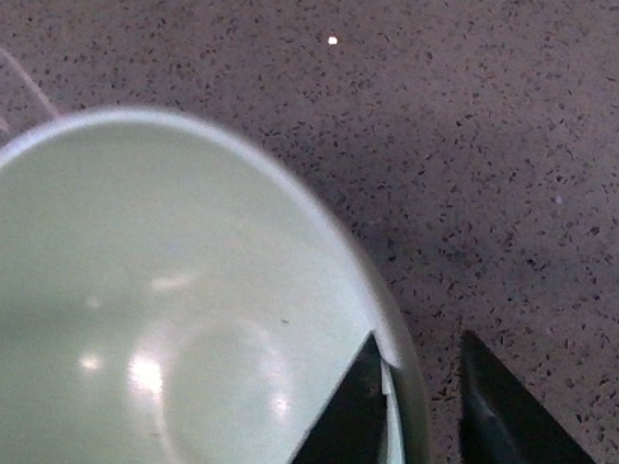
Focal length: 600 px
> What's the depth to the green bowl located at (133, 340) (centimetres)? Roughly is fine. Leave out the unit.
18
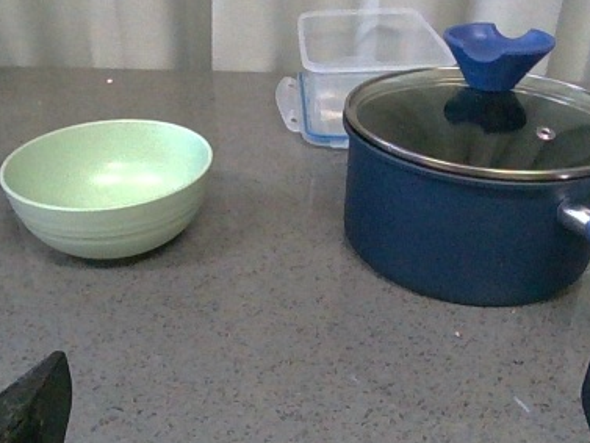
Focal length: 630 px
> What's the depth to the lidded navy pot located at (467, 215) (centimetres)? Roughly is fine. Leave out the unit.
33
